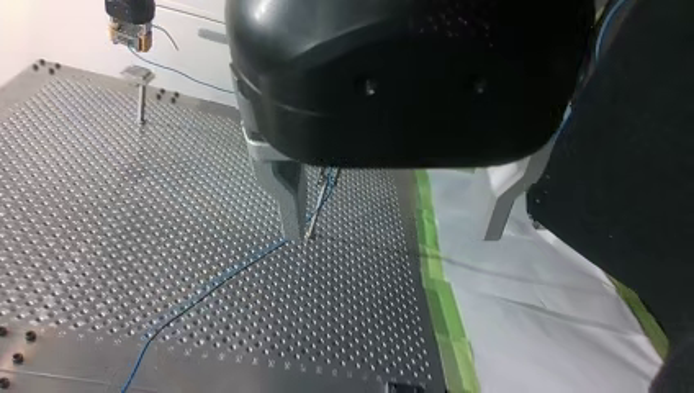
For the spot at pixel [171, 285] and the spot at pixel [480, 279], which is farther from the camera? spot at pixel [480, 279]
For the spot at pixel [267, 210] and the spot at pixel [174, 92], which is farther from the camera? spot at pixel [174, 92]
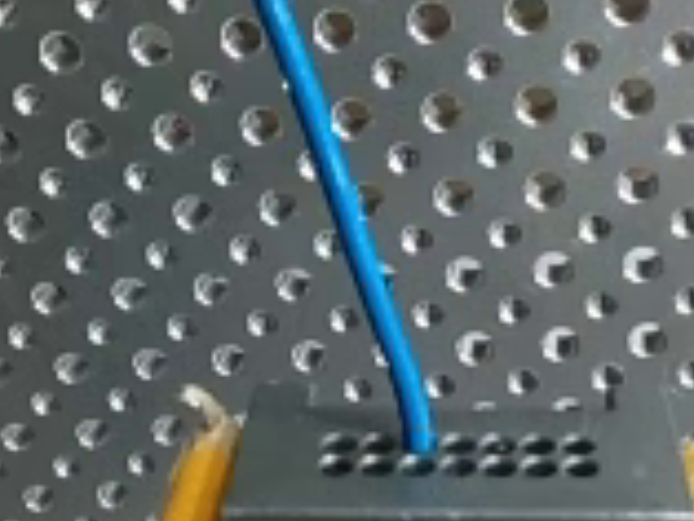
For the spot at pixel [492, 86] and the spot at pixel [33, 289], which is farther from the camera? spot at pixel [33, 289]
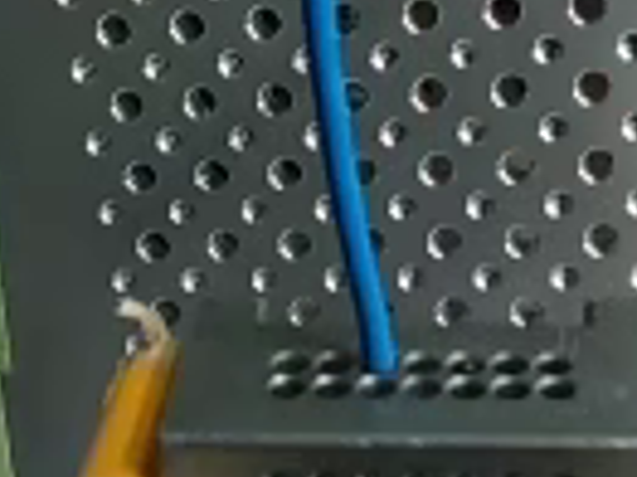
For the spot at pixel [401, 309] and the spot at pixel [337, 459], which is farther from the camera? spot at pixel [401, 309]
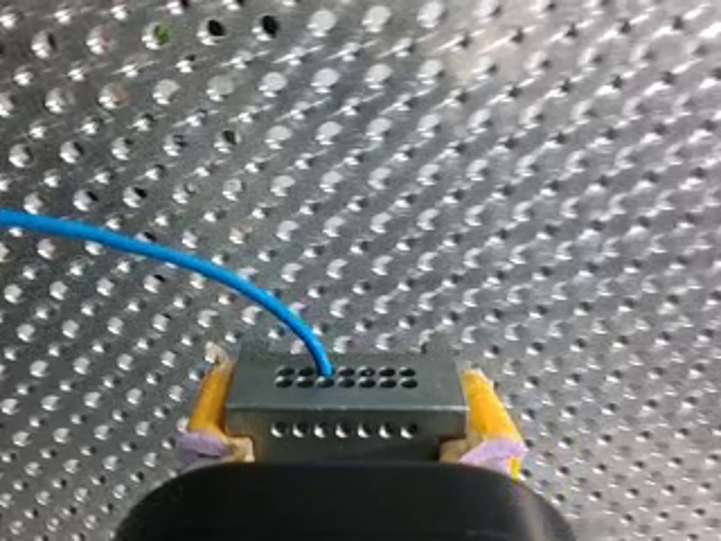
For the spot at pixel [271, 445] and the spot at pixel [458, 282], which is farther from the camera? spot at pixel [458, 282]
